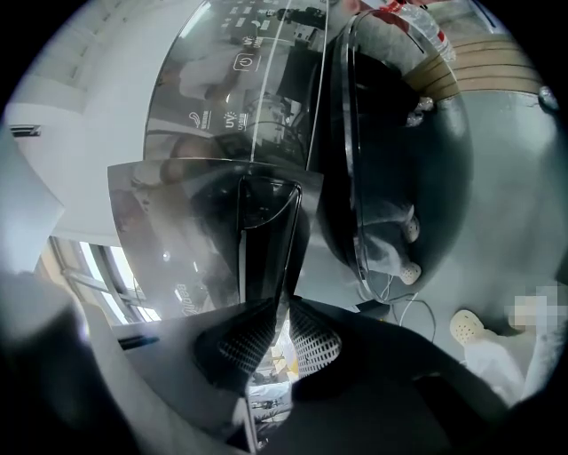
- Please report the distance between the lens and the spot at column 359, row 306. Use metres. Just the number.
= 0.547
